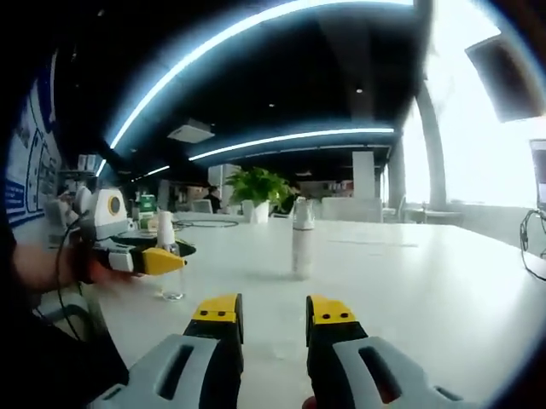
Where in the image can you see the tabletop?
[444, 290]

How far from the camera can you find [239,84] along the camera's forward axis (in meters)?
2.294

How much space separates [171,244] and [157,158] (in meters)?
5.834

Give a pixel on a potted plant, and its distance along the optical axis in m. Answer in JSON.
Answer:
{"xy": [258, 189], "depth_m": 0.938}

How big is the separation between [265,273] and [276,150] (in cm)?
503.1

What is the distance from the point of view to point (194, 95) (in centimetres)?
238.7

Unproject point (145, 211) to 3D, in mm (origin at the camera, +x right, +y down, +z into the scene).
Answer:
(-604, 6, 645)

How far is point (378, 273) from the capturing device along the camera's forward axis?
0.915 feet

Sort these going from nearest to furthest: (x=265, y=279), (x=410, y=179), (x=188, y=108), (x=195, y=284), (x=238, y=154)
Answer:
(x=195, y=284) → (x=265, y=279) → (x=188, y=108) → (x=410, y=179) → (x=238, y=154)

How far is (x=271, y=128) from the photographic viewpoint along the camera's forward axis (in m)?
3.795

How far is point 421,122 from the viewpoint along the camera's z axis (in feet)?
6.805

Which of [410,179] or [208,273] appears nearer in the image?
[208,273]

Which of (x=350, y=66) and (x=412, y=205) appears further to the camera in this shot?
(x=412, y=205)

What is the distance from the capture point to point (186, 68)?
170.8cm

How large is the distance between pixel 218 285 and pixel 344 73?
2940mm

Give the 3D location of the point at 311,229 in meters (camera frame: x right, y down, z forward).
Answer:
(0.047, 0.029, 0.271)

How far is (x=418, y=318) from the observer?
131mm

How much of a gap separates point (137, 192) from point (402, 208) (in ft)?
22.192

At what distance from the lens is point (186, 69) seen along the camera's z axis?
1725 mm
